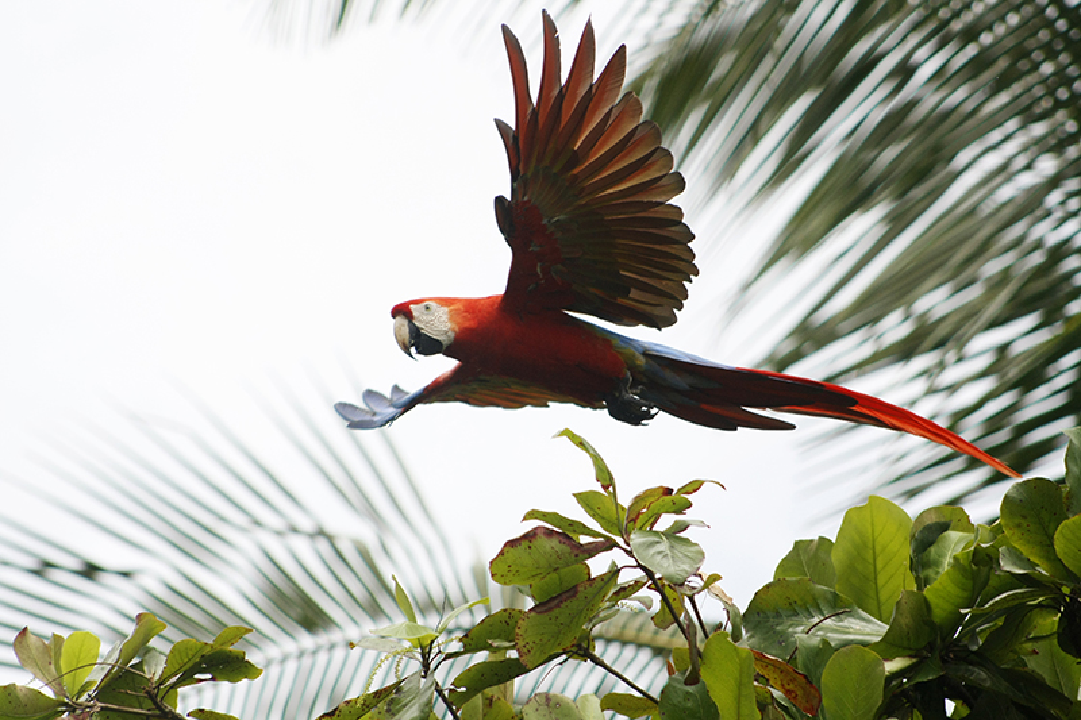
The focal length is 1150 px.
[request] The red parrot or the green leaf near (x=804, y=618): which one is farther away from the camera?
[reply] the red parrot
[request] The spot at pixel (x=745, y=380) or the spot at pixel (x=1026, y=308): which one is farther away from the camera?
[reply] the spot at pixel (x=1026, y=308)
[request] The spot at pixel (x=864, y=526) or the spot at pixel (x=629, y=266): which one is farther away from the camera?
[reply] the spot at pixel (x=629, y=266)
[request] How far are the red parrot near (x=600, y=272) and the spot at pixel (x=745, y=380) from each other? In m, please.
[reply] 0.25 metres
